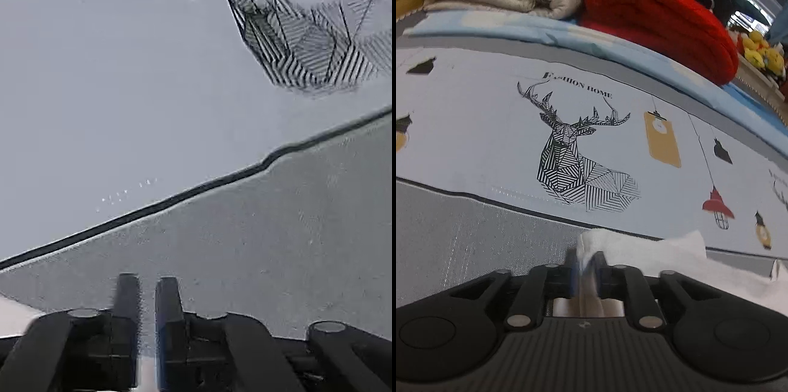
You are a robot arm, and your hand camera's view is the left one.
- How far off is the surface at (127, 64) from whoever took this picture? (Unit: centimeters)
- It's about 30.9 cm away.
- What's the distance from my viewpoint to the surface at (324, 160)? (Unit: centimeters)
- Roughly 24.5 cm from the viewpoint.
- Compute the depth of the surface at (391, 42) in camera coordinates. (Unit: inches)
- 10.6 in.
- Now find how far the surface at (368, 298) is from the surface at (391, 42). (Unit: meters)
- It's about 0.142 m.
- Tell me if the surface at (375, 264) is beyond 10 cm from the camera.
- Yep.
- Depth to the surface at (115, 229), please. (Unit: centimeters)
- The camera is 25.3 cm from the surface at (115, 229).
